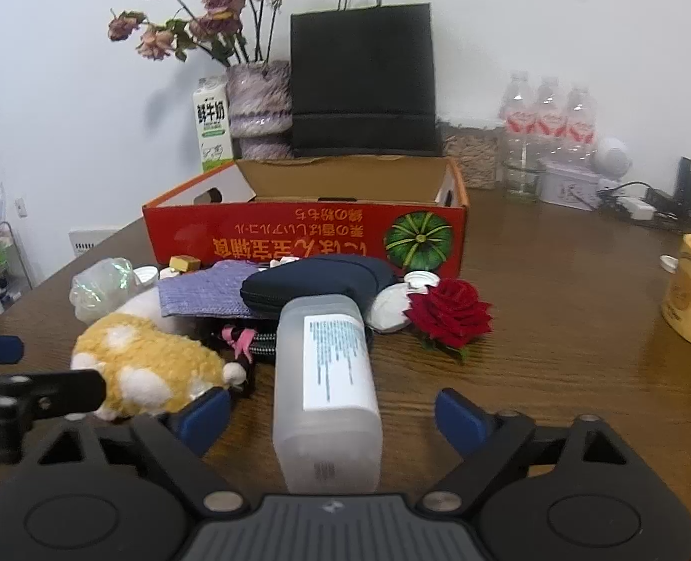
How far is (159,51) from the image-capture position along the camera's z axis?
1.701ft

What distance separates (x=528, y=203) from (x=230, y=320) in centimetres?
50.8

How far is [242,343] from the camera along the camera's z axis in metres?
0.232

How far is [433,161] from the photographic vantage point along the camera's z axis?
0.498 m

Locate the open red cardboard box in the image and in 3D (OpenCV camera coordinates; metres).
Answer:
[304, 239], at (-0.038, -0.038, 0.341)

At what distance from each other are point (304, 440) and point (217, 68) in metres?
0.864

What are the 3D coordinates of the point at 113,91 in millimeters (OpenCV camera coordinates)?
(-651, -554, 810)

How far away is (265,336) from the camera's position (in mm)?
232

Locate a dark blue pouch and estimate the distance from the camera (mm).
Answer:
[318,278], 227 mm

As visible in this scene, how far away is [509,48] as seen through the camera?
1.849 ft

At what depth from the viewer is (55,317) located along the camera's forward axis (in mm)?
307

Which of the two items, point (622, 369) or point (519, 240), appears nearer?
point (622, 369)

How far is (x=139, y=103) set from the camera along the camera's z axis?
81.2 cm

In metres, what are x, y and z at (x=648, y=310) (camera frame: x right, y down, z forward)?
(0.300, 0.023, 0.277)

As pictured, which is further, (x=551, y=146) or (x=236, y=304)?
(x=551, y=146)

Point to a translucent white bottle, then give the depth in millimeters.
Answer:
[328, 369], 144 millimeters

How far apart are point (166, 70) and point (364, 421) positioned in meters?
0.972

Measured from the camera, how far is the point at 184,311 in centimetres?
21.1

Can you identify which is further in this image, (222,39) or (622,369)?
(222,39)

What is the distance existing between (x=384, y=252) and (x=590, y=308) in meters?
0.200
